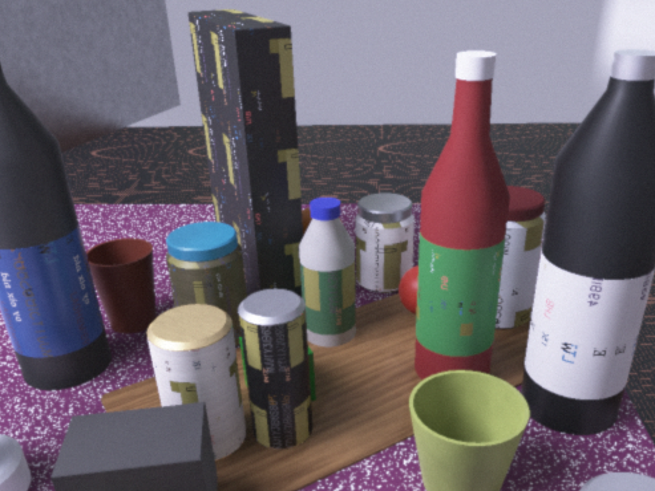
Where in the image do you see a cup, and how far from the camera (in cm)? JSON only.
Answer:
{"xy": [470, 421], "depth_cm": 51.2}

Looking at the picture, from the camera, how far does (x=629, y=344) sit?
50.8 cm

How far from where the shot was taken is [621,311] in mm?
488

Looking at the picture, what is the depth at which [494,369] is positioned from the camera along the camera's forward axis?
0.629m

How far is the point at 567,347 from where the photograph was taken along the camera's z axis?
511 millimetres

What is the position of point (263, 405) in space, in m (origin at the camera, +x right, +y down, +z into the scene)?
(-0.052, 0.132, 0.512)

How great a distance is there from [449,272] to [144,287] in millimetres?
346

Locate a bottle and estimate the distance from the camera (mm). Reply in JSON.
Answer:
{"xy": [328, 276], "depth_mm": 641}

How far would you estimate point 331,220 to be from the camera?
0.635 m

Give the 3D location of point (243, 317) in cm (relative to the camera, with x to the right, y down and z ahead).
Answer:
(-6.4, 5.6, 48.6)

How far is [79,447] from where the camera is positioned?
432 mm

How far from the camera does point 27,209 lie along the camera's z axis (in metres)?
0.556

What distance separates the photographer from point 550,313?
51.5 centimetres
